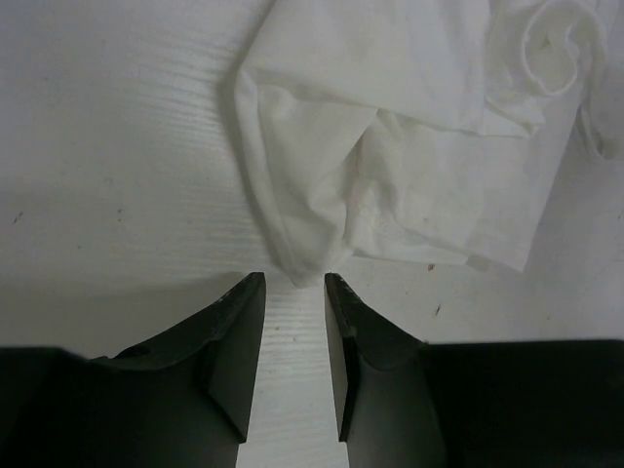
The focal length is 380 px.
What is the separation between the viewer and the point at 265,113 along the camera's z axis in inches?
5.88

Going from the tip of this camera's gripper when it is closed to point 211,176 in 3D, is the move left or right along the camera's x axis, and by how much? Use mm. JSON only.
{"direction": "left", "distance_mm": 31}

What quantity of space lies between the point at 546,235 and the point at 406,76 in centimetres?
15.3

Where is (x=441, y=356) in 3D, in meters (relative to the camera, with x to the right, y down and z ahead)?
(0.013, 0.011, 0.037)

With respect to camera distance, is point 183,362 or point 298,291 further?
point 298,291

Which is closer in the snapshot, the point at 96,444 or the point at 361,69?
the point at 96,444

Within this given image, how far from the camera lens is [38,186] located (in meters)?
0.12

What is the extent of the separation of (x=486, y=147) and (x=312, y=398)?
16.1 cm

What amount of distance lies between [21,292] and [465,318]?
8.47 inches

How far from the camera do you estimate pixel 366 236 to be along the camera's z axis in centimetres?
17.9

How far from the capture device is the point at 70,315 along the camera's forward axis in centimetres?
13.1

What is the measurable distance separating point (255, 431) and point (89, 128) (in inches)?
5.62

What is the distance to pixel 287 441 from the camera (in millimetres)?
182

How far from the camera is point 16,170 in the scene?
0.12m

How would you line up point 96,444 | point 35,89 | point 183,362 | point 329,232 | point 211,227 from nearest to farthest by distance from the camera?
point 96,444 < point 183,362 < point 35,89 < point 211,227 < point 329,232

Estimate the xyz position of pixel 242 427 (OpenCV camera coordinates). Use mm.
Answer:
(-19, 56, 112)

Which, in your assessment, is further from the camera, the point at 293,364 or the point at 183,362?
the point at 293,364

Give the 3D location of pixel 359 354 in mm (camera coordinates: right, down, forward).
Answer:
(10, 21, 71)

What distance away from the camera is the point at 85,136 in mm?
124

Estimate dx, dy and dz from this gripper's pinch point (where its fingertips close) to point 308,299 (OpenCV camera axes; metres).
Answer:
(0.007, 0.011, 0.024)

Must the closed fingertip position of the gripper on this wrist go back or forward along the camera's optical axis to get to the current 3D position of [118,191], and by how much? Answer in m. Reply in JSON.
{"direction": "back", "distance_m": 0.018}

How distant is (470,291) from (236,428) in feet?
0.55

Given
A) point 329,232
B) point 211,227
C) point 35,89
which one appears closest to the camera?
point 35,89

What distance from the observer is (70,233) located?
0.13 metres

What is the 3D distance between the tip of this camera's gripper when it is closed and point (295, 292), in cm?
2.2

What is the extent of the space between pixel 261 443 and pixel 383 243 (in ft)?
0.36

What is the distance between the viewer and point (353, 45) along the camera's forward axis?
0.15 meters
